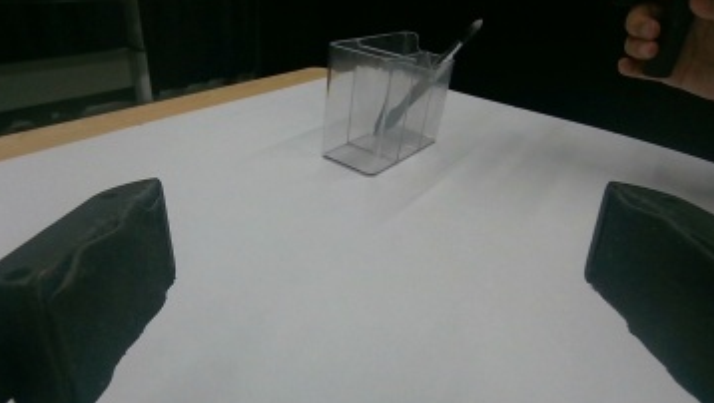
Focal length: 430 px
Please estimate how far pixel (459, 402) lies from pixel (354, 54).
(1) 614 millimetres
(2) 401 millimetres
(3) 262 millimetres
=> 3
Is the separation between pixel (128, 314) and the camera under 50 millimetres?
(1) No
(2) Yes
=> 1
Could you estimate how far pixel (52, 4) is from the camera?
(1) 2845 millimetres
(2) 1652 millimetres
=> 2
